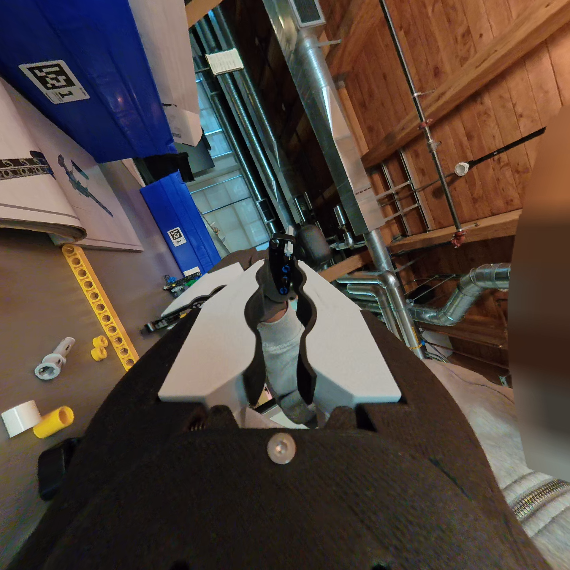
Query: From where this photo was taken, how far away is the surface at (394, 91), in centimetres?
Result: I'd say 273.9cm.
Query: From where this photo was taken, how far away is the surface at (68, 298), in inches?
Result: 5.2in or so.
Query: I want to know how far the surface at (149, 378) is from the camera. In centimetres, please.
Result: Its depth is about 6.8cm.
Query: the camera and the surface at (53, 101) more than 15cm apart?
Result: Yes.
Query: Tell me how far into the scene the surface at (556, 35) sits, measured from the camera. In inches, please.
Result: 62.9in.
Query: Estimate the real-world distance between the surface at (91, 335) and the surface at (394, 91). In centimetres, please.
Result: Roughly 369.4cm.
